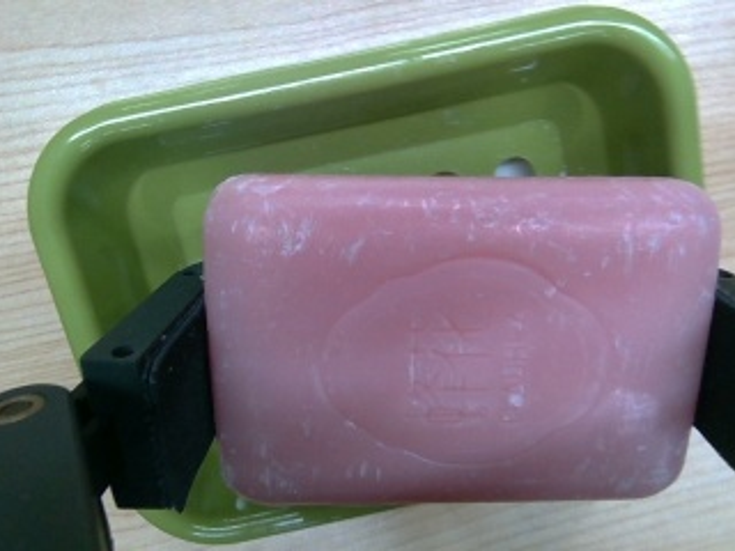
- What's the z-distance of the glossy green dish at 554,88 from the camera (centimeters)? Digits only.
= 11
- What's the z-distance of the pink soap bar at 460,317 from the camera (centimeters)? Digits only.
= 7
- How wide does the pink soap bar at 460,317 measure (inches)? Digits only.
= 2
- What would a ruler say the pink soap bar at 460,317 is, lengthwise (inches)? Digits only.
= 3
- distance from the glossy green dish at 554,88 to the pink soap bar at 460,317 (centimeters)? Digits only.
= 7
